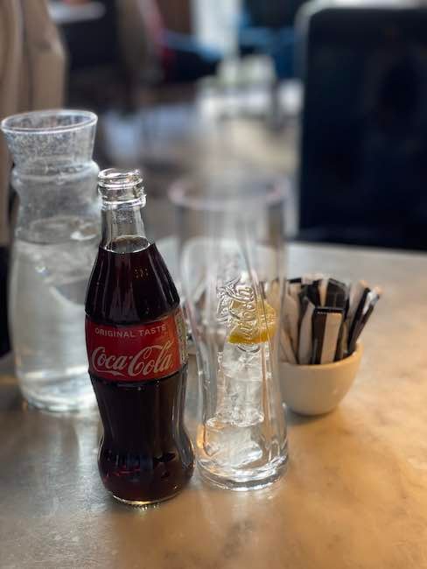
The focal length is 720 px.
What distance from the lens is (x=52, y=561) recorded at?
0.52 m

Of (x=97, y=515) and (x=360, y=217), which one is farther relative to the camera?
(x=360, y=217)

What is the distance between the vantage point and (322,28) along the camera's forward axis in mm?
1539

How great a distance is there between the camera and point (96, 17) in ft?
10.5

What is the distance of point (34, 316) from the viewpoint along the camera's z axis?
28.4 inches

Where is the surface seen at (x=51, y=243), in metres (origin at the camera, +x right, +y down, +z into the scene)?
(-0.16, -0.04, 0.69)

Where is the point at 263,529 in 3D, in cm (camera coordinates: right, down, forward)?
(4, 18, 54)

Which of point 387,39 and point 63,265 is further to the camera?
point 387,39

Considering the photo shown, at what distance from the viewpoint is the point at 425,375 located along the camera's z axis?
743 millimetres

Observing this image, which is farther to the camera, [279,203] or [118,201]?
[279,203]

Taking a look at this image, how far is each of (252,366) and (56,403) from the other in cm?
23

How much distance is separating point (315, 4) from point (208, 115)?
1.01 meters

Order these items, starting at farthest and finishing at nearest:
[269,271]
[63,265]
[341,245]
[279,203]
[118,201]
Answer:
[279,203] → [341,245] → [269,271] → [63,265] → [118,201]

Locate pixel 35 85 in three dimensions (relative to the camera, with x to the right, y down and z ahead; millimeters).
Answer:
(-226, -253, 909)

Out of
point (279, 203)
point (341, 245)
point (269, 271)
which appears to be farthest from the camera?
point (279, 203)

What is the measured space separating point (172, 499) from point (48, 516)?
0.33 ft

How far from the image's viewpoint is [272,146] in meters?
4.08

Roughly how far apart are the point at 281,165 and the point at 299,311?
3161mm

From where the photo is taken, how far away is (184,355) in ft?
1.85

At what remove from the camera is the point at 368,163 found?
1.60 meters

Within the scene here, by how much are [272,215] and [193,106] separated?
2163 millimetres

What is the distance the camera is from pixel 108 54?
3295mm

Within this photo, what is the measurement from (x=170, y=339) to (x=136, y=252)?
0.07m
